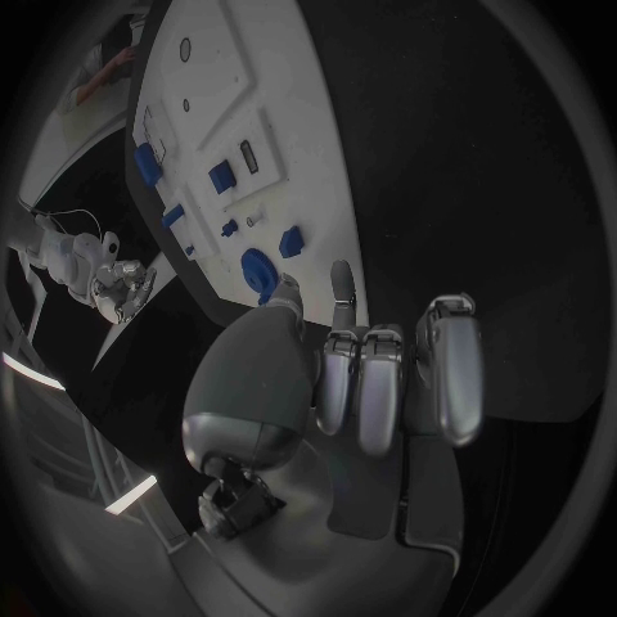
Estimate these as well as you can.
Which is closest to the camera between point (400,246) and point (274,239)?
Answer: point (400,246)
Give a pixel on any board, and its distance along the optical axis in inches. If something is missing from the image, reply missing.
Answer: (288,143), 4 in
